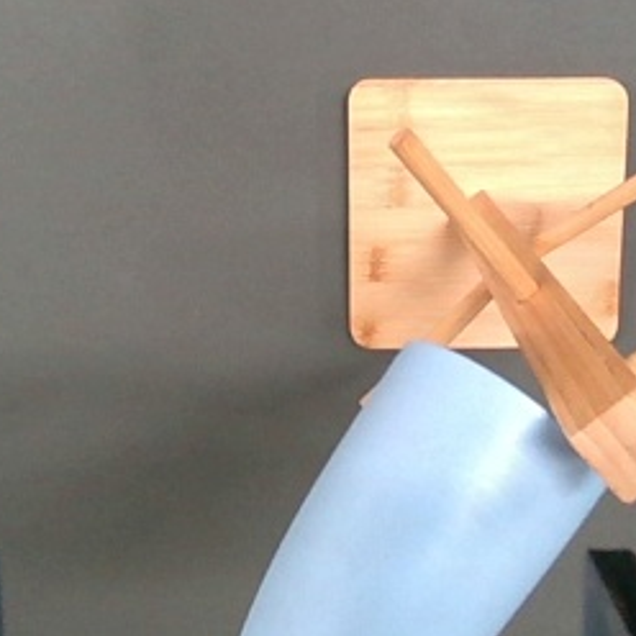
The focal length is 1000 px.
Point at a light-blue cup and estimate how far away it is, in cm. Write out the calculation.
Pixel: (452, 493)
Endpoints: (317, 485), (507, 621)
Apparent span = √((507 - 317)² + (621 - 485)²) = 234 px
Actual span ≈ 6.8 cm
Depth = focal length × actual span / apparent span = 1000 × 6.8 / 234 = 29.1 cm
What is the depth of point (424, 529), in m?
0.277
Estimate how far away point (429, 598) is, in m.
0.275
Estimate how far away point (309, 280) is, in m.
0.602
